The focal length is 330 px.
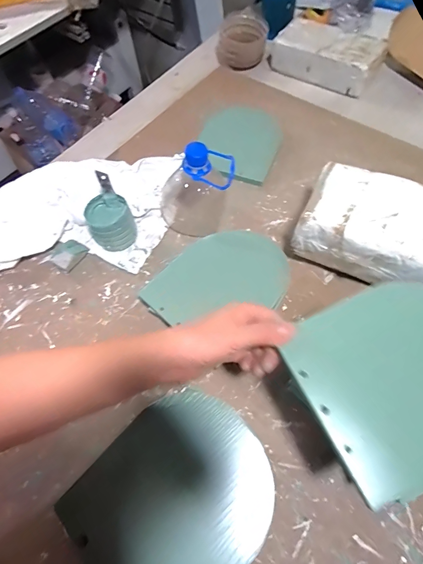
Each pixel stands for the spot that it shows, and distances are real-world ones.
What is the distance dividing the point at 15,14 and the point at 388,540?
4.905 feet

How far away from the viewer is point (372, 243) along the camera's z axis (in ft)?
1.30

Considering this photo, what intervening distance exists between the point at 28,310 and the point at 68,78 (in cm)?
133.4

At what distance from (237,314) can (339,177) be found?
0.26m

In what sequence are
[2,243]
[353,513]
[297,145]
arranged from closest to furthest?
1. [353,513]
2. [2,243]
3. [297,145]

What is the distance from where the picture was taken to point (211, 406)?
0.33m

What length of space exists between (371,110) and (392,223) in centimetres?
39.1

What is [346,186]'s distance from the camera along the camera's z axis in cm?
42.7

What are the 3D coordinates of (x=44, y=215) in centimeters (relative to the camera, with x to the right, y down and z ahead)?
(-26.1, -10.4, 51.4)

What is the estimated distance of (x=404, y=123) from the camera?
63.8 cm

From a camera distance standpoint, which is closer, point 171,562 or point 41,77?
point 171,562

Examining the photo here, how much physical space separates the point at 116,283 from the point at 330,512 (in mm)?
393

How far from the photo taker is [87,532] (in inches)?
11.11

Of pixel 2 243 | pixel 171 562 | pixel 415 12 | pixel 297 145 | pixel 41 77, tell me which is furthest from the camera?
pixel 41 77

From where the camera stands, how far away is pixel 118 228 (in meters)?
0.48

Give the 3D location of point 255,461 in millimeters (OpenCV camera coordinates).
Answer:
(41, 166, 304)

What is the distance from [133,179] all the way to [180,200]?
0.284ft

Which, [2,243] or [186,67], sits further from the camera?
[186,67]

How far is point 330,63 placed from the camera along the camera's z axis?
65.1 cm

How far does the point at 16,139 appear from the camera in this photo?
1.35 meters

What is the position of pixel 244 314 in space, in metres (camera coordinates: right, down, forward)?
(0.031, 0.030, 0.306)

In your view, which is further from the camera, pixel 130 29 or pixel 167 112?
pixel 130 29

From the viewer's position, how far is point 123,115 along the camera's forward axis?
2.281 ft
